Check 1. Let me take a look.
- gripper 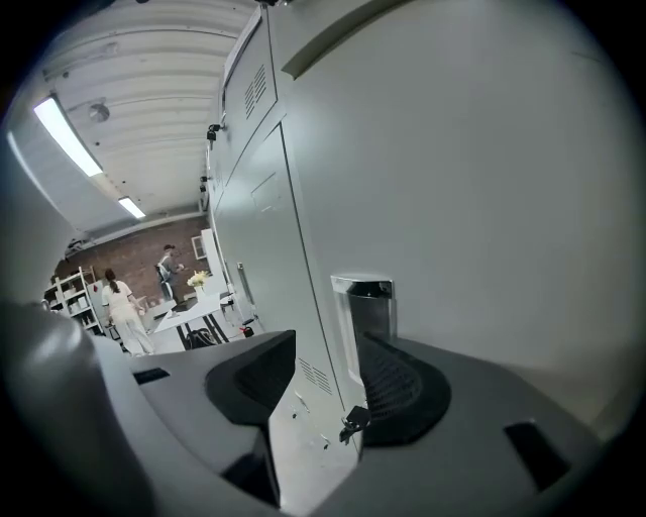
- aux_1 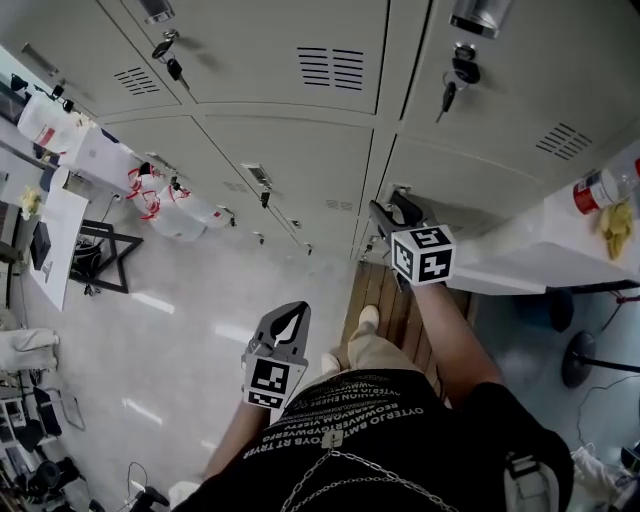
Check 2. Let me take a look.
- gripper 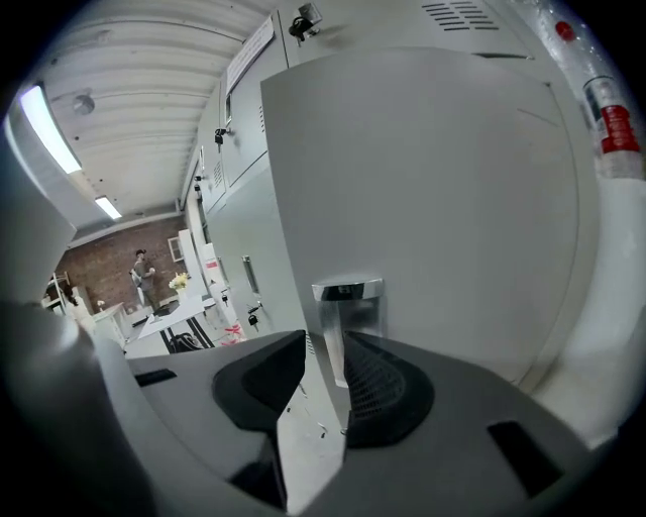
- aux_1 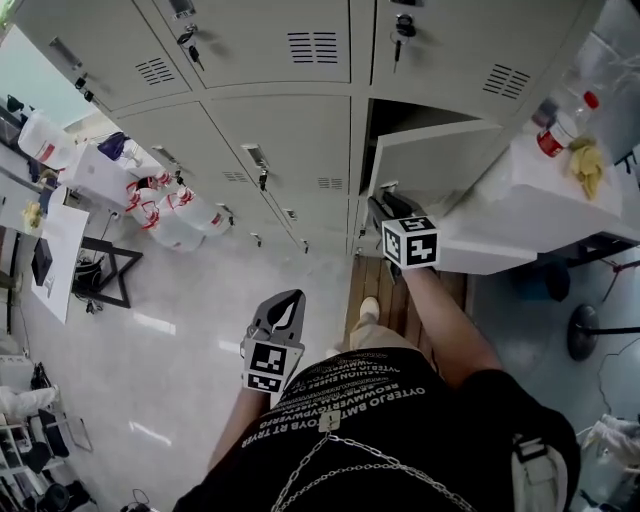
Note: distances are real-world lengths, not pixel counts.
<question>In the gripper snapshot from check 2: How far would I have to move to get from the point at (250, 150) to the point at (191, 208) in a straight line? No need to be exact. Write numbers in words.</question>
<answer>four hundred thirty-five centimetres</answer>
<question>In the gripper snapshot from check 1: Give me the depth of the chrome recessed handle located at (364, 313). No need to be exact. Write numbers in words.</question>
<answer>ten centimetres</answer>
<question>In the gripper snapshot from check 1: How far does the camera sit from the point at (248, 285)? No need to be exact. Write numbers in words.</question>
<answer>thirty centimetres</answer>
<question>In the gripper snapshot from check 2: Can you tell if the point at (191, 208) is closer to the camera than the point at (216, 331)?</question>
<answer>no</answer>
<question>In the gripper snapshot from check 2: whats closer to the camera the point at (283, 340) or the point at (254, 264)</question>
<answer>the point at (283, 340)</answer>
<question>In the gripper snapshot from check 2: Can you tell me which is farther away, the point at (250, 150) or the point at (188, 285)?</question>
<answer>the point at (188, 285)</answer>
